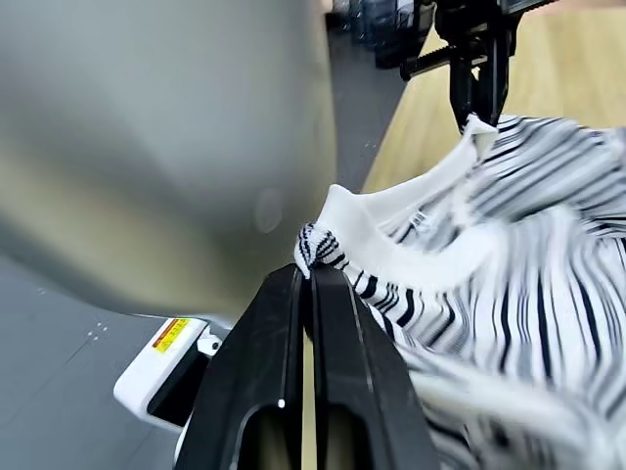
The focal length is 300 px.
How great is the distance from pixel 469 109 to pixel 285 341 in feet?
0.752

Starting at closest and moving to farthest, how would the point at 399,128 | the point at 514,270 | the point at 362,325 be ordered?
the point at 362,325 < the point at 514,270 < the point at 399,128

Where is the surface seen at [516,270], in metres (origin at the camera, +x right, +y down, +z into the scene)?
(0.139, 0.013, 0.202)

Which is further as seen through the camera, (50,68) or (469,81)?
(469,81)

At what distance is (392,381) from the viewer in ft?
0.187

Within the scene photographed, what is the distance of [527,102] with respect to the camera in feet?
1.128

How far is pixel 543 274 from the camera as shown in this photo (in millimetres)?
207

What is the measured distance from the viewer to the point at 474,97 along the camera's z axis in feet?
0.700

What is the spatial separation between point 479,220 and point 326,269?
21.0 centimetres

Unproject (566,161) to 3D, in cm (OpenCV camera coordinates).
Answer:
(21.6, -7.7, 25.1)

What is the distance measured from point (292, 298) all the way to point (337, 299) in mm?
11

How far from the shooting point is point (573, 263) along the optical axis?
20.8cm

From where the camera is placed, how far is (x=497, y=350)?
169 mm

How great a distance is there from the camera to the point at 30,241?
112mm

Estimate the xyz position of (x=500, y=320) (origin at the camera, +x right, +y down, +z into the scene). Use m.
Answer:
(0.113, 0.041, 0.178)

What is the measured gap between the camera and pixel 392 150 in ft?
1.152

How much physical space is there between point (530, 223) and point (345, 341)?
0.241 m

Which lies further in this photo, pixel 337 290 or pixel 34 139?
pixel 34 139

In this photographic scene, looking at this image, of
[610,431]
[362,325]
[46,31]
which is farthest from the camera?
[610,431]

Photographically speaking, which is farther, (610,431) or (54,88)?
(610,431)

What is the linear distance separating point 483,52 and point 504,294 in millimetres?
167

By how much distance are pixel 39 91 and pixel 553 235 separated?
0.298 m

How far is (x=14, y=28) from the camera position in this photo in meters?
0.082
